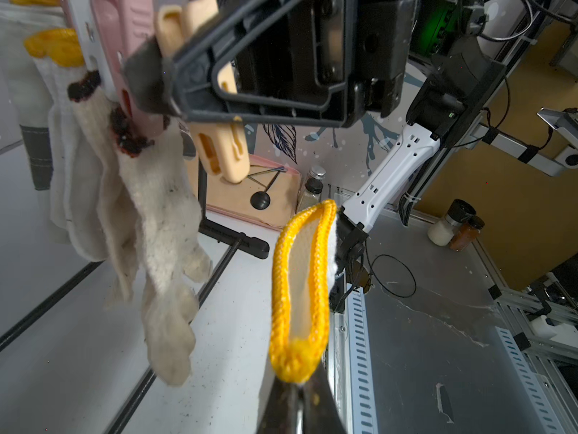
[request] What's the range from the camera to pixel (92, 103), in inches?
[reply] Somewhere near 5.1 inches.
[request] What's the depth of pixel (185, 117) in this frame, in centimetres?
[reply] Roughly 7.4 centimetres from the viewpoint.
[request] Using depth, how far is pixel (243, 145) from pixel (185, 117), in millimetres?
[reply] That's roughly 30 millimetres.
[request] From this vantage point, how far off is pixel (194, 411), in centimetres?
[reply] I'd estimate 33.0 centimetres.
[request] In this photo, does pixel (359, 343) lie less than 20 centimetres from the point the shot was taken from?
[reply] no
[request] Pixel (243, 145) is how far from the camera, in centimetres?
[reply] The camera is 10.1 centimetres from pixel (243, 145).
